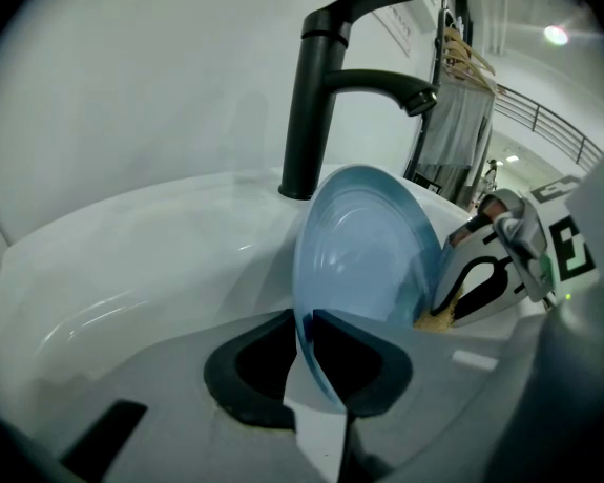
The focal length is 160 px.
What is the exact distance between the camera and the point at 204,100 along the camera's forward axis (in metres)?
0.130

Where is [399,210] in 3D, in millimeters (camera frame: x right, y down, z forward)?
(125, -39, 182)

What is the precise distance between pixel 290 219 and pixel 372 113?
35.2 cm

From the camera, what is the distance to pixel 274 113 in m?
0.188

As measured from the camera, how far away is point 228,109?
0.153 m

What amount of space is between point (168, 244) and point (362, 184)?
0.179m

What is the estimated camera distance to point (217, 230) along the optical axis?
4.57 inches

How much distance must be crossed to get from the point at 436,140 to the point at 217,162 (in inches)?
39.42

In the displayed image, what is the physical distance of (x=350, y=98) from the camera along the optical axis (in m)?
0.234

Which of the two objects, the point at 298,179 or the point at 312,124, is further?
the point at 298,179

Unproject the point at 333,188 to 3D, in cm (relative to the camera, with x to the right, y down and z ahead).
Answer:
(2.8, -4.8, 13.7)

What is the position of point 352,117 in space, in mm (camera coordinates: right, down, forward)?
(104, -255, 265)

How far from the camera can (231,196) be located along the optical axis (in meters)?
0.149

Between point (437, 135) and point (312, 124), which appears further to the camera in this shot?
point (437, 135)

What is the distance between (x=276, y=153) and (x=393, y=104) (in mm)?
363

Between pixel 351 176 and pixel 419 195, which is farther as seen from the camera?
pixel 419 195

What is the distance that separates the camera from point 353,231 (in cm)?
15.0

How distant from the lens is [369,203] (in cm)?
15.7

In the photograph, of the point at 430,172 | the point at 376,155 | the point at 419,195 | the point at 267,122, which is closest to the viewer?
the point at 267,122

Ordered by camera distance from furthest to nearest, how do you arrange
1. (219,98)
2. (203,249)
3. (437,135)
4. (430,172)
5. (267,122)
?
(430,172)
(437,135)
(267,122)
(219,98)
(203,249)

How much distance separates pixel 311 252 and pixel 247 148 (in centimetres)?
18.1

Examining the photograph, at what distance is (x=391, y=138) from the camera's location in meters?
0.371

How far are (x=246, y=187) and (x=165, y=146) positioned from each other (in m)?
0.117
